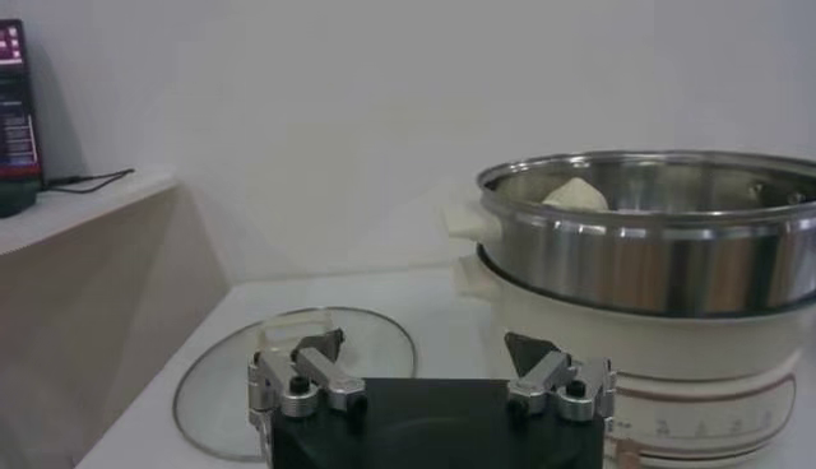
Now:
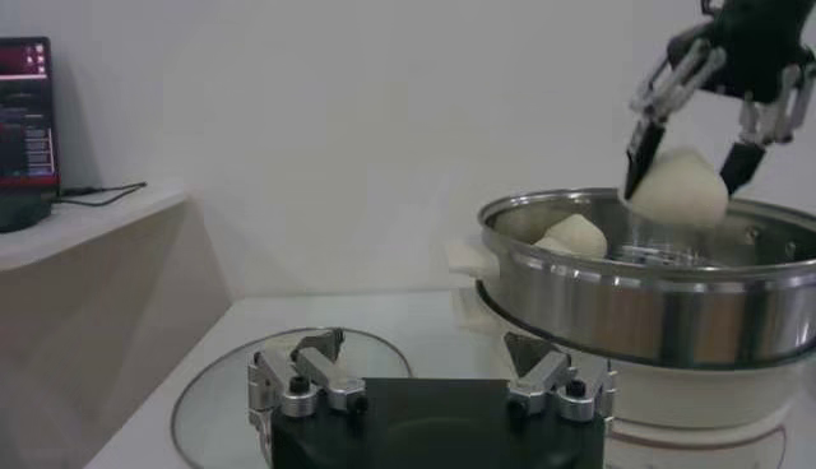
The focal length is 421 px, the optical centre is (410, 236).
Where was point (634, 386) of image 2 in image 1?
[643, 341]
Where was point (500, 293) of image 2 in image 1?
[503, 256]
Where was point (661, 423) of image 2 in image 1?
[670, 377]
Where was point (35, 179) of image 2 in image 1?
[16, 168]
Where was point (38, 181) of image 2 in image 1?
[21, 171]
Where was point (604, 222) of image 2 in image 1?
[605, 185]
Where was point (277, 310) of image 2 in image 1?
[275, 293]
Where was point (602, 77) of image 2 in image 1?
[596, 39]
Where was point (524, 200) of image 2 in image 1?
[524, 166]
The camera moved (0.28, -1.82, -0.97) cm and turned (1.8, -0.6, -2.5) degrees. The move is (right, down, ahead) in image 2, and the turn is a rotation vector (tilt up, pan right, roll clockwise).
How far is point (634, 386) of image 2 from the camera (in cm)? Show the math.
Same point in image 1: (643, 341)
Lens distortion: small
With the camera's turn undone = (643, 341) rotated by (-1.8, 0.6, 2.5) degrees = (646, 366)
Parallax in y = 366 - 386 = -20 px
Pixels from centre = 366 - 236 = 130 px
Depth = (focal length * move down - pixels from centre * move ahead) / parallax = (421 * (-1.82) - 130 * (-0.97)) / (-20) = (-766.22 - (-126.1)) / (-20) = -640.12 / (-20) = 32.0 cm
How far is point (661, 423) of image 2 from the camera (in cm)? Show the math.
Same point in image 1: (670, 377)
Lens distortion: small
With the camera's turn undone = (670, 377) rotated by (-1.8, 0.6, 2.5) degrees = (672, 404)
Parallax in y = 404 - 423 = -19 px
Pixels from centre = 404 - 236 = 168 px
Depth = (focal length * move down - pixels from centre * move ahead) / parallax = (421 * (-1.82) - 168 * (-0.97)) / (-19) = (-766.22 - (-162.96)) / (-19) = -603.26 / (-19) = 31.8 cm
